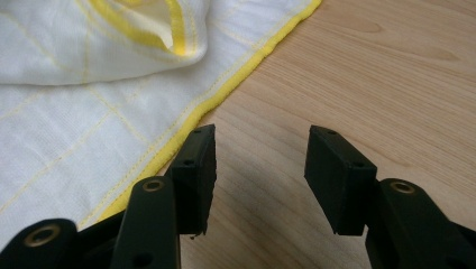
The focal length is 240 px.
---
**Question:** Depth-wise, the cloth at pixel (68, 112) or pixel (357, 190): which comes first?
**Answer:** Pixel (357, 190)

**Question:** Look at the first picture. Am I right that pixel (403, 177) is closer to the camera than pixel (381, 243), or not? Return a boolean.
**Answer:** False

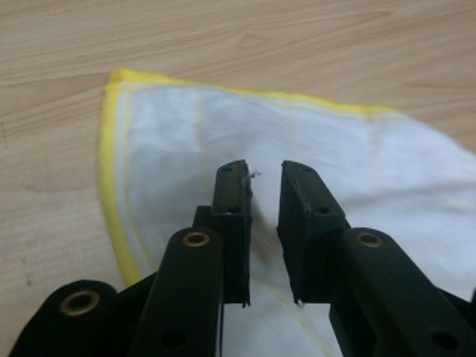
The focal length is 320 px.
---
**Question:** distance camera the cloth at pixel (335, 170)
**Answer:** 16.1 centimetres

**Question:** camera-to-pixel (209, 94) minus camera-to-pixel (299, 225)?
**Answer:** 9.1 centimetres

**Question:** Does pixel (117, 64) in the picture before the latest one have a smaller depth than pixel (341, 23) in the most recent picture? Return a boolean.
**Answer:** True

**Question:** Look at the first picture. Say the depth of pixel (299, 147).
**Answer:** 13.1 centimetres

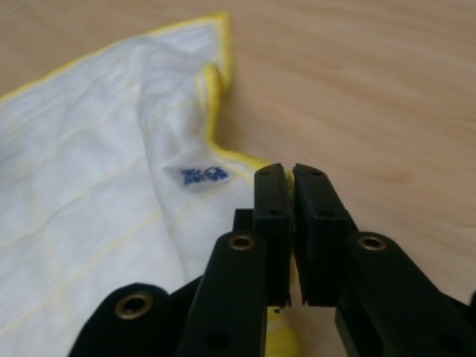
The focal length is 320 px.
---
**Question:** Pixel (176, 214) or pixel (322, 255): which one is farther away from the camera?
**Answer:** Pixel (176, 214)

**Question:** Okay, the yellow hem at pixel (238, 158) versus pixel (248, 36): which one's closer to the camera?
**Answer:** The yellow hem at pixel (238, 158)

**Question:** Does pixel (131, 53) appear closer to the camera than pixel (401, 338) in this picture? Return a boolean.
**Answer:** False

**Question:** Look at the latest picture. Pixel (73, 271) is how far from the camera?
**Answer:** 16.9 centimetres

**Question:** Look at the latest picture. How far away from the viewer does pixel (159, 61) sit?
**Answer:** 24.2 centimetres

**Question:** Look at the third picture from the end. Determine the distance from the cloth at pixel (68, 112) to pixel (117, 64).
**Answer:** 4.0 centimetres

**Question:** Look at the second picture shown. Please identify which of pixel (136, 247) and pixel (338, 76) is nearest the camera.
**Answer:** Pixel (136, 247)

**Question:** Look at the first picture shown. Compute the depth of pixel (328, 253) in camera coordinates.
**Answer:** 10.7 centimetres

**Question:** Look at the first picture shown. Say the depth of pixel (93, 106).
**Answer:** 14.3 centimetres

